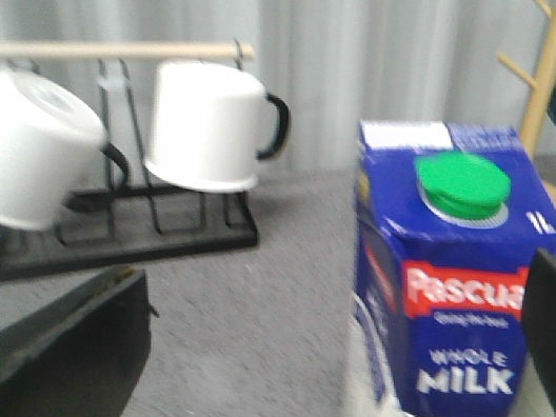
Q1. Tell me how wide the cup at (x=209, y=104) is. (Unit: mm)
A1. 126 millimeters

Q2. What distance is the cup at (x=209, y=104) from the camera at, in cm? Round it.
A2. 41 centimeters

